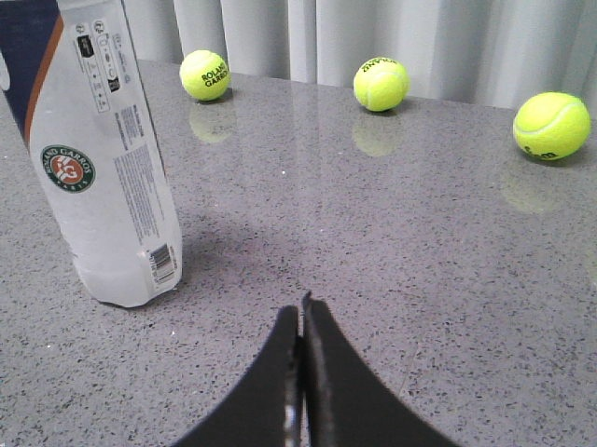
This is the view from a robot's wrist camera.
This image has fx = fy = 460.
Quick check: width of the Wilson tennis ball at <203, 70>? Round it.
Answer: 0.07 meters
